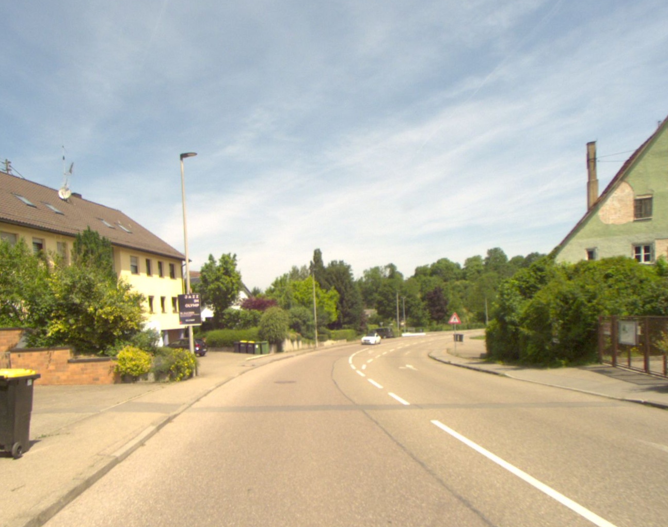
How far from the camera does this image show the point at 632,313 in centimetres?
1797

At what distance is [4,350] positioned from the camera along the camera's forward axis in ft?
52.1

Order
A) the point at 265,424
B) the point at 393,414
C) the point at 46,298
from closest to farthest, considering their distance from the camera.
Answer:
1. the point at 265,424
2. the point at 393,414
3. the point at 46,298

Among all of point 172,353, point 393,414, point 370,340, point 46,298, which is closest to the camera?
point 393,414

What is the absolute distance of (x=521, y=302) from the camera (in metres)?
27.7

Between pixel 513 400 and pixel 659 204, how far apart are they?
20505mm

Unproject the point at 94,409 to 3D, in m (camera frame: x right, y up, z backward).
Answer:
(-5.52, -3.31, -9.83)

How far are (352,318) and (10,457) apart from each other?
62.6 m

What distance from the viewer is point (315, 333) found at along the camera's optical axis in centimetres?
4971

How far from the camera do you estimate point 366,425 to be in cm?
849

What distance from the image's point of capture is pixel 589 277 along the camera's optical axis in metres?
18.9

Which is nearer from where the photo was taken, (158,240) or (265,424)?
(265,424)

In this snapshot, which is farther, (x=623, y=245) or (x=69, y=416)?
(x=623, y=245)

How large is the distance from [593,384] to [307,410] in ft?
28.7

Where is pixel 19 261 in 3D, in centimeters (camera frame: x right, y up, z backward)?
(-1276, 13, -1796)

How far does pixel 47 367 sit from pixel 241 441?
11251 millimetres

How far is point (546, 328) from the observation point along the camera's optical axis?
68.2 feet

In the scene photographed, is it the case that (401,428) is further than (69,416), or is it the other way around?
(69,416)

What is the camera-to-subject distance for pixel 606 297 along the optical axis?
17602 millimetres

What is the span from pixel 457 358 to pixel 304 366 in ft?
35.1

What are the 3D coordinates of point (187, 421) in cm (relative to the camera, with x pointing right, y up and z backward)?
(-304, -322, -897)

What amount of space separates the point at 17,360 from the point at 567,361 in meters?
21.2

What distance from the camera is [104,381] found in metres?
14.9
